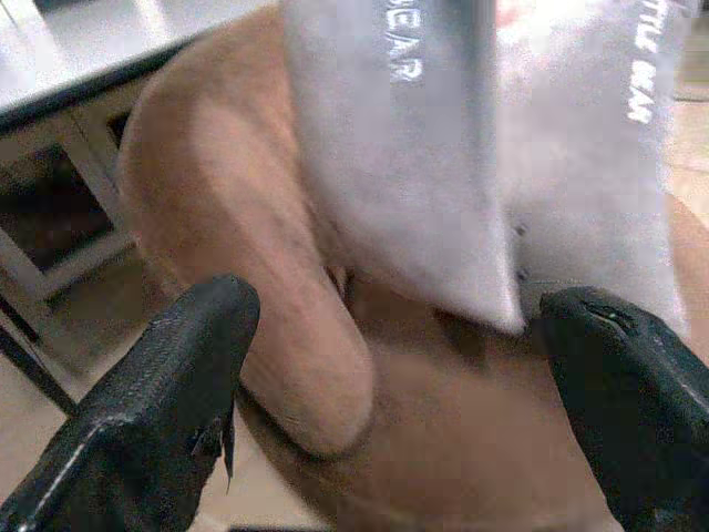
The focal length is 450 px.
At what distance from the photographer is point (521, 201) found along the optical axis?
517mm

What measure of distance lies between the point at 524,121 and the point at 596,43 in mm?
110

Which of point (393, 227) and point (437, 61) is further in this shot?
point (393, 227)

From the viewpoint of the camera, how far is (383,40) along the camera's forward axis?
347 mm

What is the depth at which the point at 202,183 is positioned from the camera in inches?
18.23

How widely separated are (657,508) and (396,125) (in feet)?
1.124

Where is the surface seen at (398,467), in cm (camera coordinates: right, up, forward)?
(4.3, -23.5, 52.4)

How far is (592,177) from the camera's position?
49.1 centimetres

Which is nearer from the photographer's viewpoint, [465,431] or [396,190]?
[396,190]

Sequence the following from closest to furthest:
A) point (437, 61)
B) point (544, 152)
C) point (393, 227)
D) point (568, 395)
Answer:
point (568, 395) < point (437, 61) < point (393, 227) < point (544, 152)

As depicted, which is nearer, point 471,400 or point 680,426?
point 680,426

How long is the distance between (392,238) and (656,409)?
0.368 m

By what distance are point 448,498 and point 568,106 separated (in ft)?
1.498

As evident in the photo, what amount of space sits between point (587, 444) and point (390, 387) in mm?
520

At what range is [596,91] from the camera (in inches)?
19.47

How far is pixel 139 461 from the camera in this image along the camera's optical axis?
6.0cm

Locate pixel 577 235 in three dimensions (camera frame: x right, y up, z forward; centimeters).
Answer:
(23.8, 3.3, 49.7)

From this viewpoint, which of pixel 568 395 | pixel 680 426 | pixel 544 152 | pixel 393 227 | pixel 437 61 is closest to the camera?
pixel 680 426

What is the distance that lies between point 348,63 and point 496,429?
0.425m

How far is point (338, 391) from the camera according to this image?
17.88 inches

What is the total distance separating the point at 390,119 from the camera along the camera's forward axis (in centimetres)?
37.2

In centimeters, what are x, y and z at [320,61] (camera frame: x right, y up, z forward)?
(-3.4, 17.1, 37.8)

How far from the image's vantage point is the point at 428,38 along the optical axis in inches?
13.29
